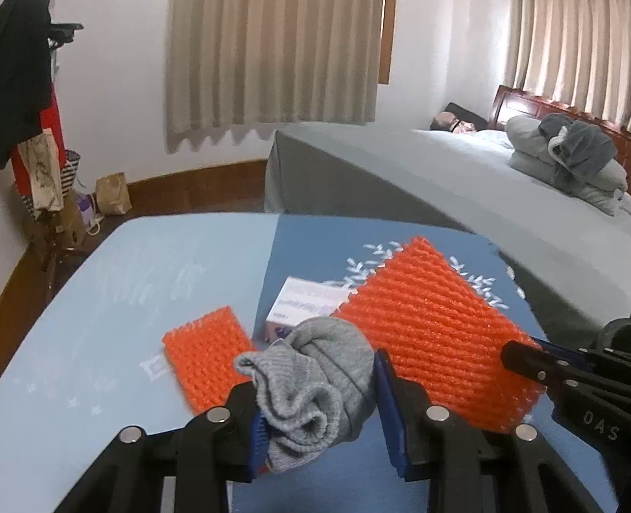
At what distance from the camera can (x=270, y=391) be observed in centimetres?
8.3

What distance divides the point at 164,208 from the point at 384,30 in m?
2.183

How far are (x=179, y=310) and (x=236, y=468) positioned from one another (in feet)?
0.782

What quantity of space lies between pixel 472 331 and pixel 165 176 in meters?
2.062

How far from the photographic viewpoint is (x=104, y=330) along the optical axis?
235 millimetres

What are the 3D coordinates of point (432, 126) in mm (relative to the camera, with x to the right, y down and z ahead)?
(1127, -1294, 2602)

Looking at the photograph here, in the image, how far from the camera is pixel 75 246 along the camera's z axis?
1228 millimetres

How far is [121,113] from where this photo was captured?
146.3 centimetres

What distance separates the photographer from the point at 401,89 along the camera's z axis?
90.59 inches

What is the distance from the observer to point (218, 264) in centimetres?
33.6

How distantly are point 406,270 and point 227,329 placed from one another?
0.465 ft

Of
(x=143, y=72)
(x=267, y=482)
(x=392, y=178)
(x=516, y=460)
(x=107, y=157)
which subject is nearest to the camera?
(x=516, y=460)

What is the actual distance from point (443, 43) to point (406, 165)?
7.735ft

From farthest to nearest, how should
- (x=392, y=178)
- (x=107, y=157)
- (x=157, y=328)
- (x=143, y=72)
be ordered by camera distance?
(x=107, y=157), (x=143, y=72), (x=392, y=178), (x=157, y=328)

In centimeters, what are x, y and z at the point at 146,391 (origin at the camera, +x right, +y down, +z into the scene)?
(-13.1, 10.1, 18.9)

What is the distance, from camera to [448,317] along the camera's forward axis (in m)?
0.180

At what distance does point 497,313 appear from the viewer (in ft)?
0.582

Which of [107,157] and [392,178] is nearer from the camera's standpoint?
[392,178]

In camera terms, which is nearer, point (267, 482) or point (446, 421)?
point (446, 421)

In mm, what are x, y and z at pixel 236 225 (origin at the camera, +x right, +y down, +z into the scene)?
(-111, -45, 412)

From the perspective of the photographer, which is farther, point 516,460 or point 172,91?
point 172,91

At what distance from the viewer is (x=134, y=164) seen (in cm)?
167.4

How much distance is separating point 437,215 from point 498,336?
0.606m
